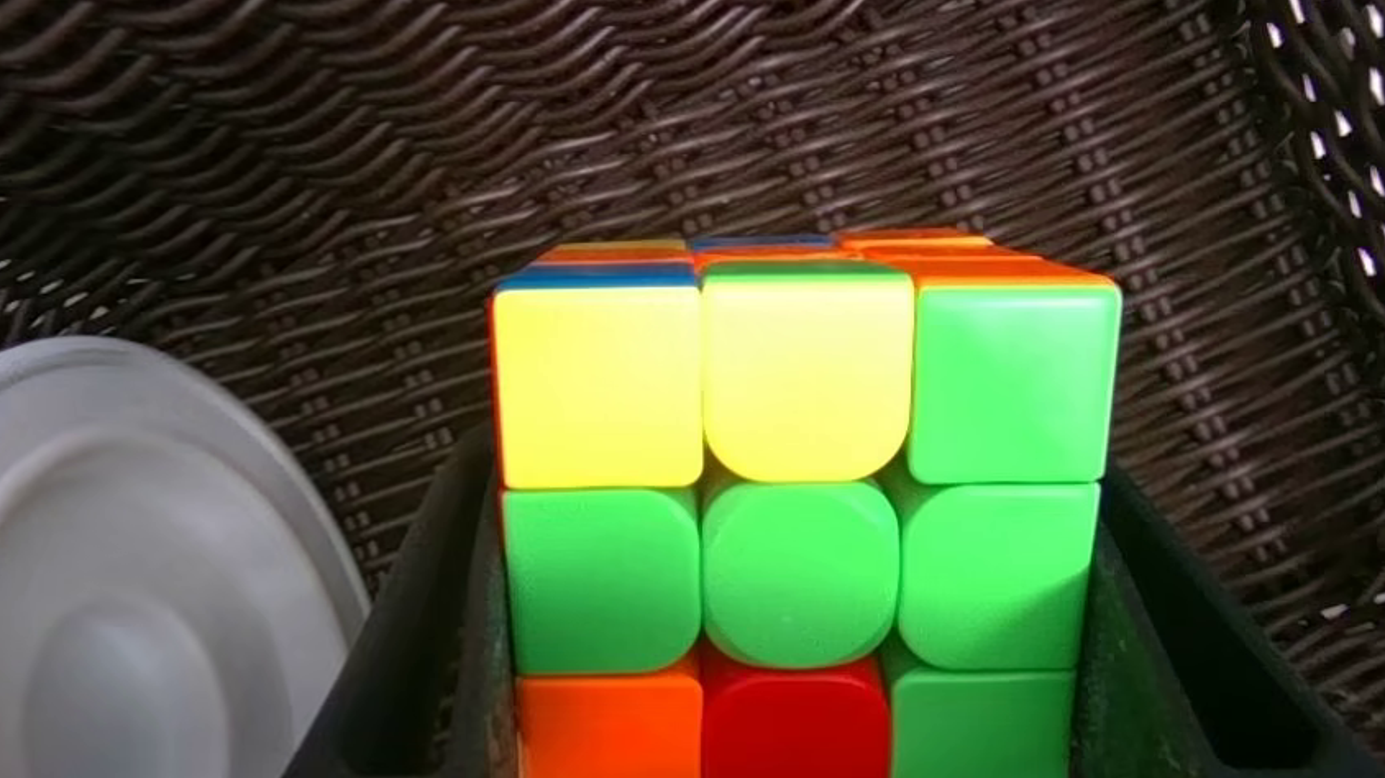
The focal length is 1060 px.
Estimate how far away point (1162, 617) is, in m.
0.104
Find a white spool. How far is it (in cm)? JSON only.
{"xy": [7, 695], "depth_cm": 11.5}
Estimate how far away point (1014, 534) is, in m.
0.106
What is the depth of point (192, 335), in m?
0.201
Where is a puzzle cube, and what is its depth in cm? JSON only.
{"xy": [801, 532], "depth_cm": 10.6}
